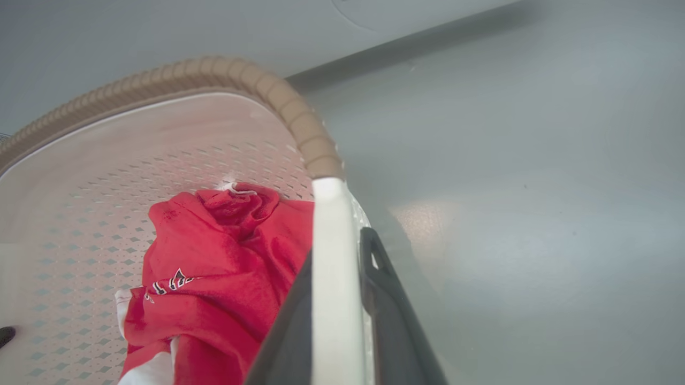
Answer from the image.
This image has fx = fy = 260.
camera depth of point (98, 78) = 25.9 centimeters
